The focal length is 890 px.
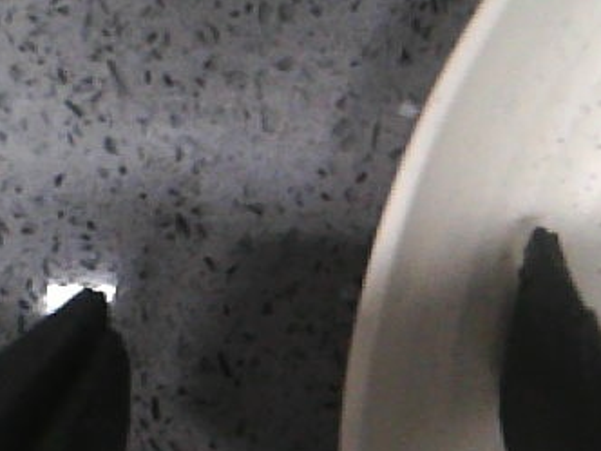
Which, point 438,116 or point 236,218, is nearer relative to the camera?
point 438,116

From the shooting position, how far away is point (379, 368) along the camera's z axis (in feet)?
0.374

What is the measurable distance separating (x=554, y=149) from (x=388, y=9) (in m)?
0.033

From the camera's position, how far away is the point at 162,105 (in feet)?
0.442

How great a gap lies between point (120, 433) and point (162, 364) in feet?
0.055

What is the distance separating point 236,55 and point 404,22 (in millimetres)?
26

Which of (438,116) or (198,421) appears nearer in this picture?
(438,116)

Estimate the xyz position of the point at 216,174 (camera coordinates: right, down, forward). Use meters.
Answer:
(-0.013, -0.008, 0.135)

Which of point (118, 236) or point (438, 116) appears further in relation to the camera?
point (118, 236)

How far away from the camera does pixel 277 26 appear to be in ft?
0.436

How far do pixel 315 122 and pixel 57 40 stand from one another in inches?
1.61

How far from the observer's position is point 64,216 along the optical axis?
136 mm

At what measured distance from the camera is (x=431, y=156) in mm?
111

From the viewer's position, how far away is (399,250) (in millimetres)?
111

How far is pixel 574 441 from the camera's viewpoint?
0.099 metres

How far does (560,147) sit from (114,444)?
73mm

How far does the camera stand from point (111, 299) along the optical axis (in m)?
0.137

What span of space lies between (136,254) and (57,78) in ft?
0.096

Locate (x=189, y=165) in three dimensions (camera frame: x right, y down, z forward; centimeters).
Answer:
(-1.7, -0.9, 13.5)

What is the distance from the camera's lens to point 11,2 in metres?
0.134

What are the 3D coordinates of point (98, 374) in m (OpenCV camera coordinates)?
(-0.024, 0.018, 0.110)
